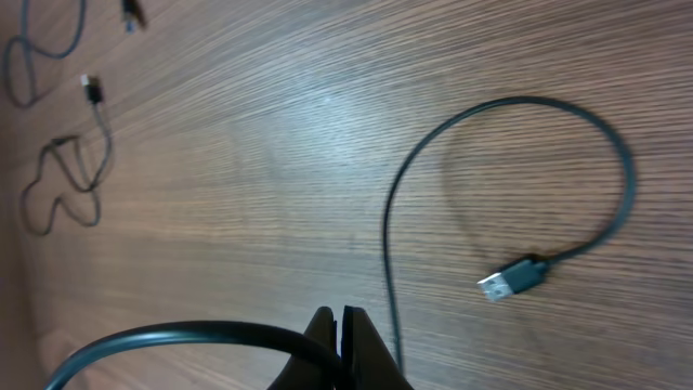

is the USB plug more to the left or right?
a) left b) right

b

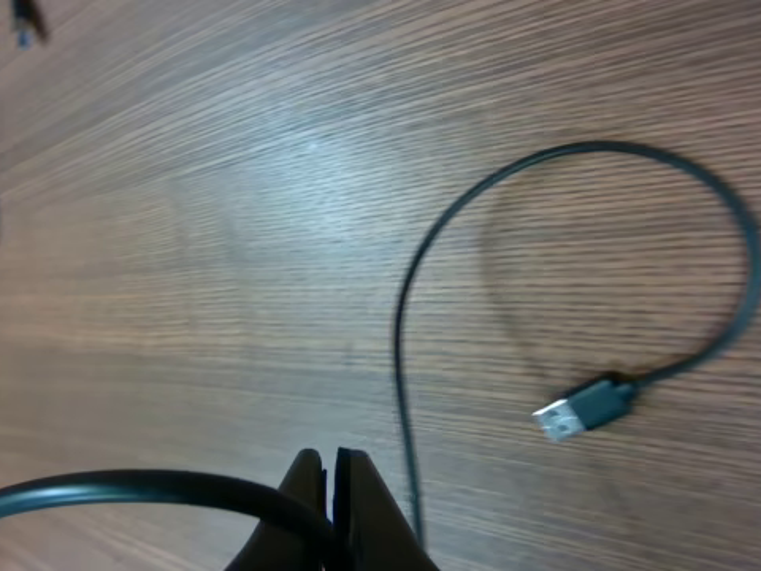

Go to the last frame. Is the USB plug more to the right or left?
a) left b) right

b

